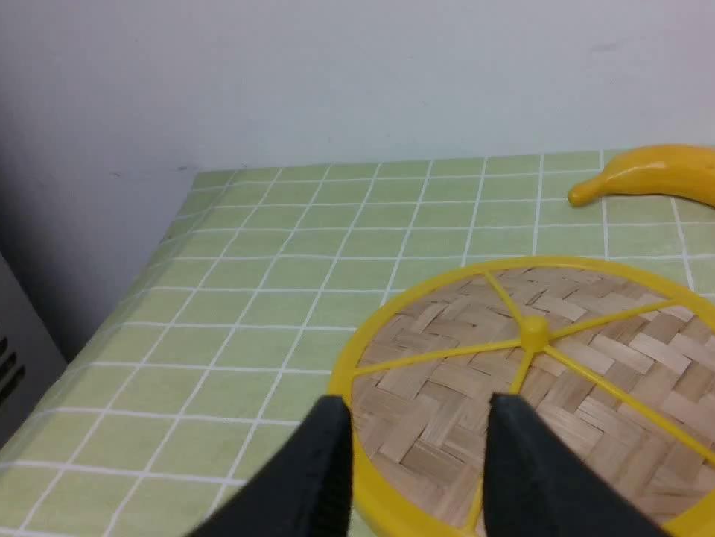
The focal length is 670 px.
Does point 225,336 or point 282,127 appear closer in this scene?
point 225,336

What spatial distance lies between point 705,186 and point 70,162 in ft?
1.950

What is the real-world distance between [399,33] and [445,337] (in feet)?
0.937

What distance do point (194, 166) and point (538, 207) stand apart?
351 millimetres

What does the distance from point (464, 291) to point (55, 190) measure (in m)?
0.515

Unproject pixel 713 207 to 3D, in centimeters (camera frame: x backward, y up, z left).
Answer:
(-45.5, 4.2, -24.7)

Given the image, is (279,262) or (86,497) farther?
(279,262)

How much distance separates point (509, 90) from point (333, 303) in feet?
0.804

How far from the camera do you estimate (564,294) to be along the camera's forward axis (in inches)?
15.10

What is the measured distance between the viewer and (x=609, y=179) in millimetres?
484

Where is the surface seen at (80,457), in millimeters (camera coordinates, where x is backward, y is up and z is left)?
(-378, -103, 150)

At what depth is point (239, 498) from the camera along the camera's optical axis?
0.270 feet

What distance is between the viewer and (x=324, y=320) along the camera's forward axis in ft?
1.438

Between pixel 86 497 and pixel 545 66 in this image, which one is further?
pixel 545 66

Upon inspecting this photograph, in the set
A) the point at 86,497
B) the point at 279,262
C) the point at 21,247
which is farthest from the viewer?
the point at 21,247

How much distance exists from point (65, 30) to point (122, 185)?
15.8 cm

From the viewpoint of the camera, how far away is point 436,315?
39.8cm

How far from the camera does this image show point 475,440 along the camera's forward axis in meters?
0.315

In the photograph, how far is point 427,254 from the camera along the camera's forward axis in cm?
47.2

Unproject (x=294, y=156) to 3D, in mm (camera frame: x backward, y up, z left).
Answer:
(-643, 105, 59)

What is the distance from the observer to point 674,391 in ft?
1.006

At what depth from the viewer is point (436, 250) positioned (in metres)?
0.474

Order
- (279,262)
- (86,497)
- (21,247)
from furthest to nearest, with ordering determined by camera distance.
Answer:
(21,247) → (279,262) → (86,497)
